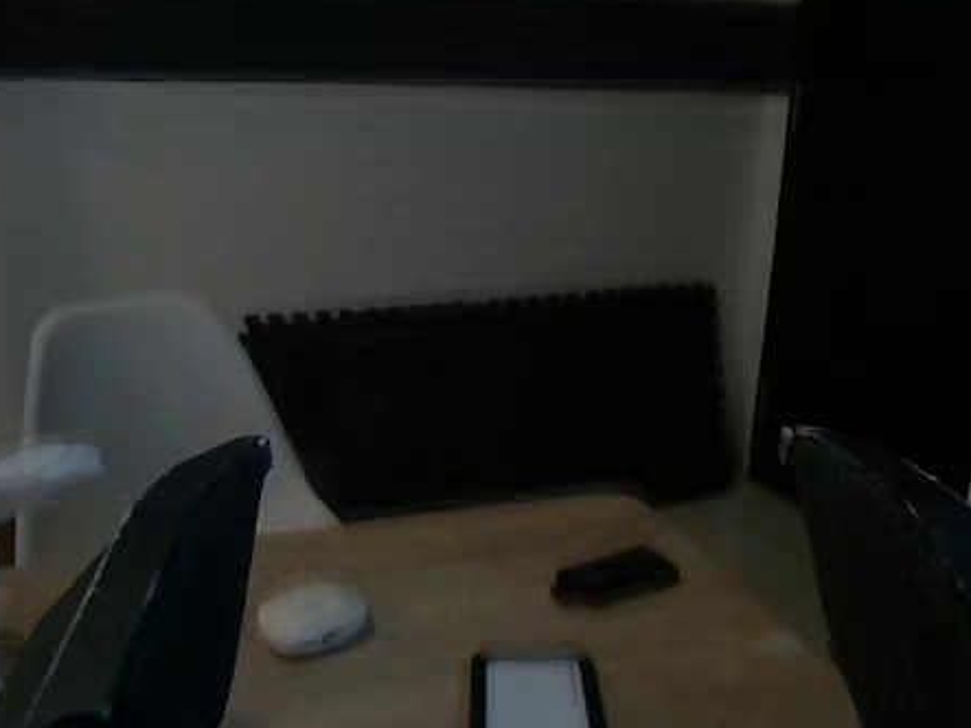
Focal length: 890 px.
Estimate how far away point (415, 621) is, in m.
0.652
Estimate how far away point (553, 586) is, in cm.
70.2
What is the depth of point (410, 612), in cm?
66.6
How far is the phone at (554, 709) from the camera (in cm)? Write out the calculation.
Physical span ≈ 8.1 cm
Endpoints: (473, 718), (602, 705)
Apparent span = √((602 - 473)² + (718 - 705)²) = 130 px
Depth = focal length · physical span / apparent span = 890 · 8.1 / 130 = 55.5 cm
